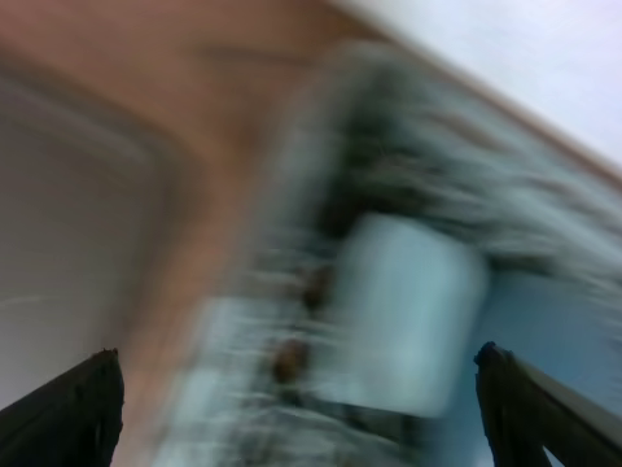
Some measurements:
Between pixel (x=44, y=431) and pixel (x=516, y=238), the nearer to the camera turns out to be pixel (x=44, y=431).
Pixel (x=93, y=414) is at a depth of 0.082 m.
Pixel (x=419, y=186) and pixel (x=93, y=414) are 0.302 m apart.
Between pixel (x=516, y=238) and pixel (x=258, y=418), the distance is 0.259 m.
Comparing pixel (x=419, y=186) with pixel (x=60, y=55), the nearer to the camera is pixel (x=60, y=55).
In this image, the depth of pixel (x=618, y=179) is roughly 0.473 m.
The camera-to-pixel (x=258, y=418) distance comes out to 0.279 m.
